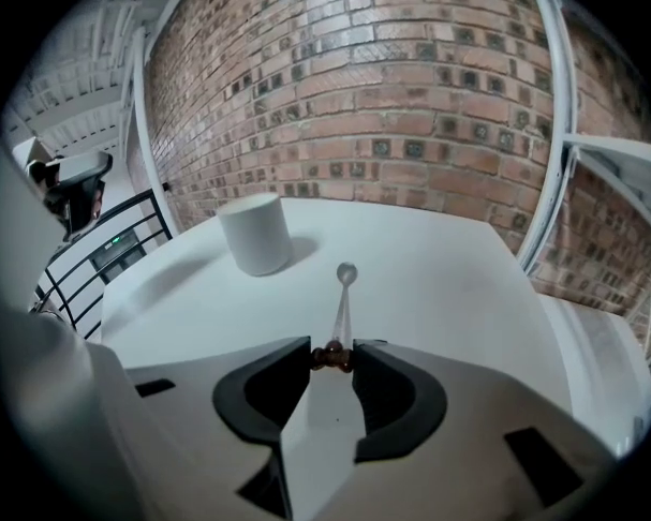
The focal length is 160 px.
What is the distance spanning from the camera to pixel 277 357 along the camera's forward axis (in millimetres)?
74

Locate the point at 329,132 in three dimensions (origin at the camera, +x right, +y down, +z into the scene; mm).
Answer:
(10, -359, 380)

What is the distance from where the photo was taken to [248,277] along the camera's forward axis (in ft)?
0.727

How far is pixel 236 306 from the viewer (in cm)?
18.0

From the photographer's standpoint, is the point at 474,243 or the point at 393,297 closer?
the point at 393,297

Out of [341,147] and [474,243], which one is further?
[341,147]

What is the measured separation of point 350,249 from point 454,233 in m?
0.223

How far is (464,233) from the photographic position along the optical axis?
0.881 feet

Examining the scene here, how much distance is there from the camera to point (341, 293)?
0.183 meters

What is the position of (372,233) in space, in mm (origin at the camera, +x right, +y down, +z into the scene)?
(88, -51, 292)

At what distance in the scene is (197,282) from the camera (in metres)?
0.221

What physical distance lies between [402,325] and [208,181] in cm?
112.8

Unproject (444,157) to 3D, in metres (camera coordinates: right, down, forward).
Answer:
(0.280, -0.245, 0.287)

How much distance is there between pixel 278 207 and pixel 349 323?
15.8 centimetres

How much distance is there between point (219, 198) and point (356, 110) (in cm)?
85.8

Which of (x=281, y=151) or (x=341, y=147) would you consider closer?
(x=341, y=147)

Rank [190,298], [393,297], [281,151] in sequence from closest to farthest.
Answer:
1. [393,297]
2. [190,298]
3. [281,151]

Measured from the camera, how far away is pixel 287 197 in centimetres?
58.0

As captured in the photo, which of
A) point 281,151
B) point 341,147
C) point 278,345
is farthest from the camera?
point 281,151

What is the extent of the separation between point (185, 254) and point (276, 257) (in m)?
0.270

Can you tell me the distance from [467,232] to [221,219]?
43.6 cm

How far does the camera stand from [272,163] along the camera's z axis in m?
0.524

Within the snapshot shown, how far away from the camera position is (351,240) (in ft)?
0.904
